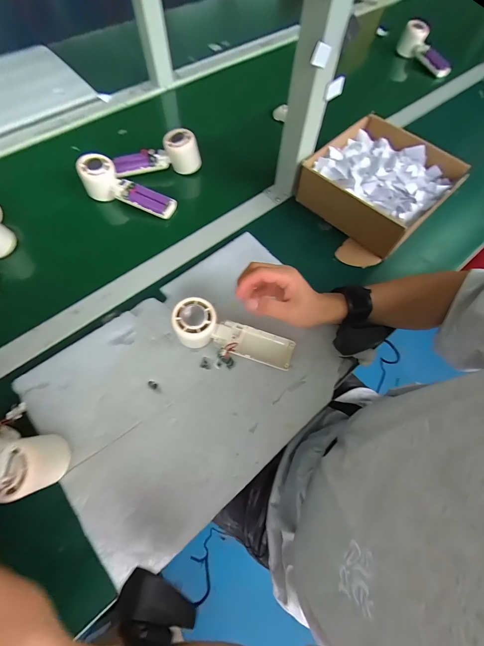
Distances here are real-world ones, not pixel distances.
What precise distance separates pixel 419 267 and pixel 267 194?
4.181 feet

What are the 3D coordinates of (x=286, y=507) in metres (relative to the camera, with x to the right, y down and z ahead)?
(0.063, 0.264, 0.404)

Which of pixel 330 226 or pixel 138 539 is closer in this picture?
pixel 138 539

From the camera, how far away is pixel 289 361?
1.254 feet

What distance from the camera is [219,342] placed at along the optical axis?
0.372 metres

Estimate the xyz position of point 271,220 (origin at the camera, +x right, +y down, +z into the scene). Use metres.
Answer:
(0.051, -0.178, 0.488)

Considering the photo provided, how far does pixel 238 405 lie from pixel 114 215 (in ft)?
1.413

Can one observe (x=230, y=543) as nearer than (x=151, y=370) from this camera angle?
No

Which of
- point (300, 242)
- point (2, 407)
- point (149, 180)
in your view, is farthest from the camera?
point (149, 180)

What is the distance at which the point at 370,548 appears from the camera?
0.218 metres

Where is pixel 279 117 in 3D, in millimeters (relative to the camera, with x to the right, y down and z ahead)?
(83, -461, 631)

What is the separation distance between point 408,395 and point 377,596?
0.192 m

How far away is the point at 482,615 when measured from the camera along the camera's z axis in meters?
0.142

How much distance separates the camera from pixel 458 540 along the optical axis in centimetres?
17.0

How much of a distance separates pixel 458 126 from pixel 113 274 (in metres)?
1.036

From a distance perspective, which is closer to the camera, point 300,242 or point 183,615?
point 183,615

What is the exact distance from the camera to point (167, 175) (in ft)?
1.797

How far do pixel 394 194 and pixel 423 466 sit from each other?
413 millimetres

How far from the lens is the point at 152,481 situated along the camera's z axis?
1.065ft

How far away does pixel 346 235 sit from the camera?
1.596 ft

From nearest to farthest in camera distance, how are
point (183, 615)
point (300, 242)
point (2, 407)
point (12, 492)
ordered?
point (183, 615)
point (12, 492)
point (2, 407)
point (300, 242)

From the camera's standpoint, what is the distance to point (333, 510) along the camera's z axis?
0.284 m

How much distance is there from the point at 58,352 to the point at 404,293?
47.6 centimetres
